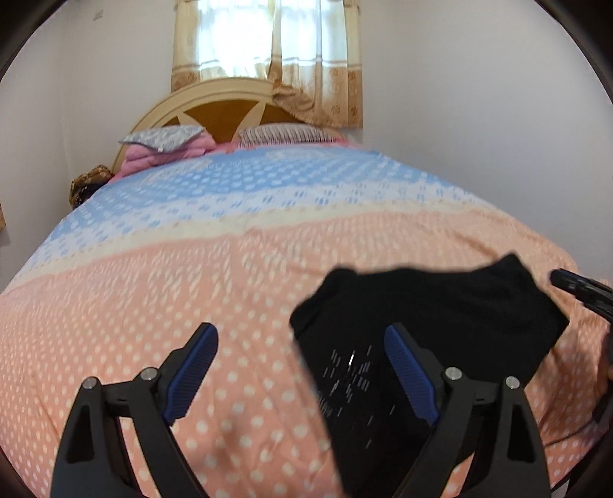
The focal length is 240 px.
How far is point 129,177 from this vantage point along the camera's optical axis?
3.076 ft

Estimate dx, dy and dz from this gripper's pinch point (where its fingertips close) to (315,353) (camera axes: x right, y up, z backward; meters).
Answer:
(0.014, -0.037, -0.050)

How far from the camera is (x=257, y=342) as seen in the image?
207 millimetres

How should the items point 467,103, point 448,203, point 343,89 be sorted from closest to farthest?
point 448,203 < point 467,103 < point 343,89

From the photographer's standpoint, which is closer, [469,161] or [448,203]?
[448,203]

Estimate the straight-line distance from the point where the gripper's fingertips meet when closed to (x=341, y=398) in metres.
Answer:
0.070

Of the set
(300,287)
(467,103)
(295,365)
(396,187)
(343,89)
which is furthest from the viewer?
(343,89)

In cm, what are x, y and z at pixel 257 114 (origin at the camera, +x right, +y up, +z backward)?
(-29.0, 105.2, -141.4)

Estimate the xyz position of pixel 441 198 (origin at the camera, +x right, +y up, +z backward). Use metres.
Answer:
(0.404, 0.183, -0.561)

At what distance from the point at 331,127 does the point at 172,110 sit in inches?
46.68

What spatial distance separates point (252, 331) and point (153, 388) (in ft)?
0.524

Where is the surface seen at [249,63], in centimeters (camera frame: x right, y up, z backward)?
(-34.9, 142.2, -120.5)

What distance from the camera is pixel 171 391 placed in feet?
0.202

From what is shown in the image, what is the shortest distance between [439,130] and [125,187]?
1812mm

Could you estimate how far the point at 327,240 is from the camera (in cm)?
35.8

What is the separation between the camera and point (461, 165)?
1119 millimetres

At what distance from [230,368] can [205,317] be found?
7.0 cm

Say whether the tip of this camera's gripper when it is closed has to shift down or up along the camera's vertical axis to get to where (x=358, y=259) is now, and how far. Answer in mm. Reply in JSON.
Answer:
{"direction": "up", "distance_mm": 40}

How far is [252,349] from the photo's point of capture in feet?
0.658

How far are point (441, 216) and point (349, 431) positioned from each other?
1.616 ft

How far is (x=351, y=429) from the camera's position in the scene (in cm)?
12.6

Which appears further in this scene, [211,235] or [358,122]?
[358,122]

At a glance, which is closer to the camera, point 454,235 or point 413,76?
point 454,235

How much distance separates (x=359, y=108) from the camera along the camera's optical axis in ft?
5.016

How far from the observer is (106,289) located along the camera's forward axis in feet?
0.863

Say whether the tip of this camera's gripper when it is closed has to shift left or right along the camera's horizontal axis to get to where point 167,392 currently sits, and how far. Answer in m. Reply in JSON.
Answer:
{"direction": "left", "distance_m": 0.043}

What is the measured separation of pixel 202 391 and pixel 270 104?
5.718 ft
